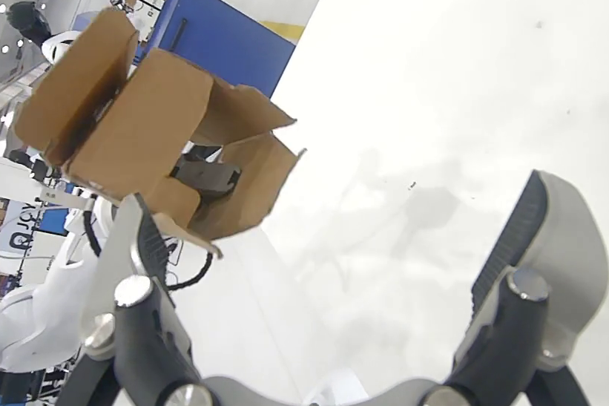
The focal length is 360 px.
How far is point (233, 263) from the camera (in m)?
2.176
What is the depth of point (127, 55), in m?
0.179
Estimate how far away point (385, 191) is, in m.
0.438
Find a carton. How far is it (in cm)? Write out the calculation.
Position in the image: (117, 131)
Edge pixels: (50, 69), (276, 199)
Size in pixels = sqrt((276 - 50)^2 + (199 - 69)^2) = 261 px
True size: about 13.0 cm
Distance from the camera = focal length * true size / size in pixels = 360 * 13.0 / 261 = 17.9 cm
